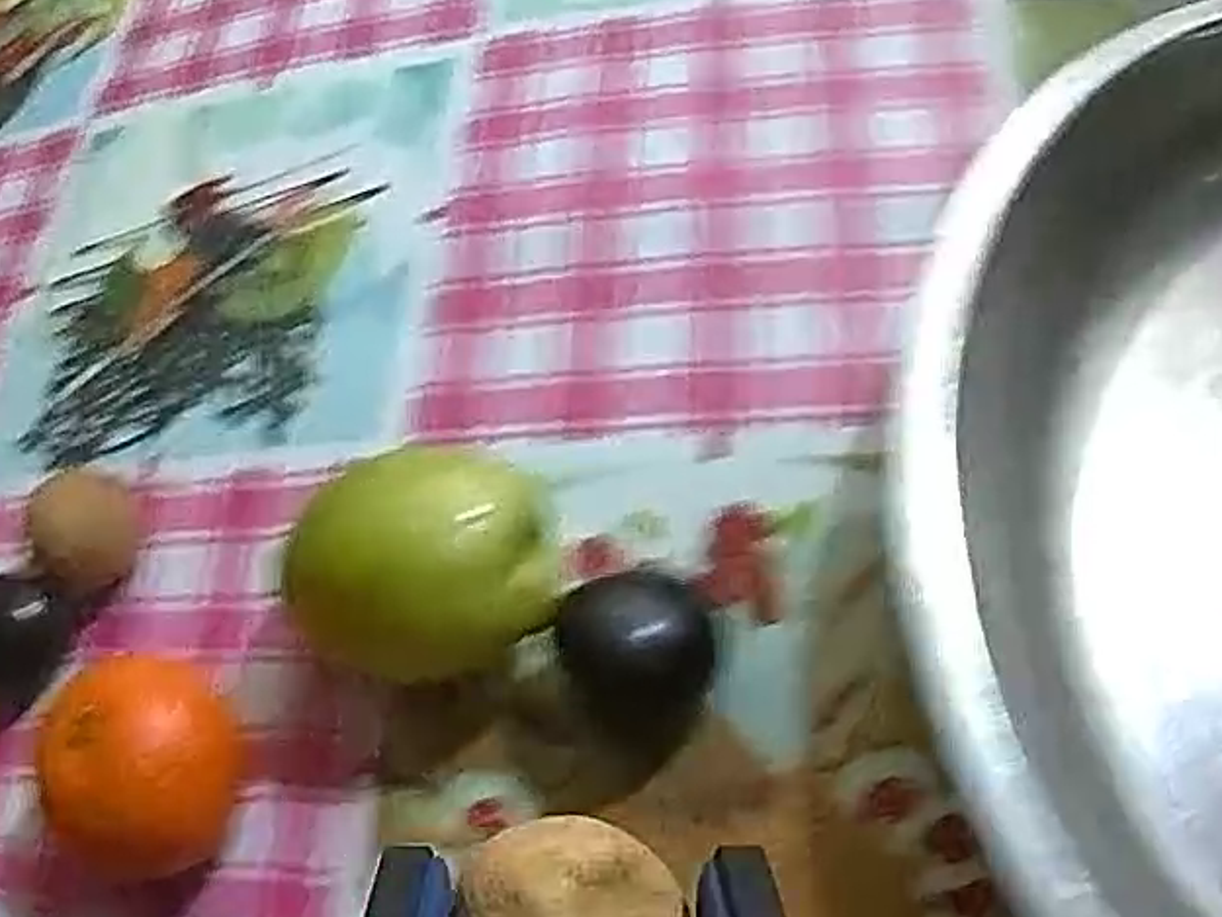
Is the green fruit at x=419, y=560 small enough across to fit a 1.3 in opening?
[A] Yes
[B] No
B
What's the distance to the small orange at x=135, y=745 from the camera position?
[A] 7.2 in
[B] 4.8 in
A
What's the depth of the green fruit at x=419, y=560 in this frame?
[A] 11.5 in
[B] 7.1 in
B
